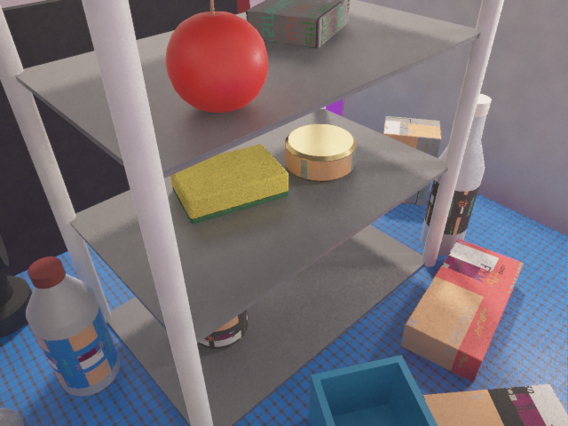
1. What's the z-distance of the surface at (178,308) from the camera? [centimeters] Digits only.
32.9
2. How far does the can seen at (319,153) lie from the point of view of this shot? [centimeters] Digits only.
53.4
3. Distance of the surface at (362,414) from the lens? [centimeters] Digits only.
49.5
4. Could you estimate how far the box seen at (299,20) is from the camera? [centimeters] Digits only.
43.4
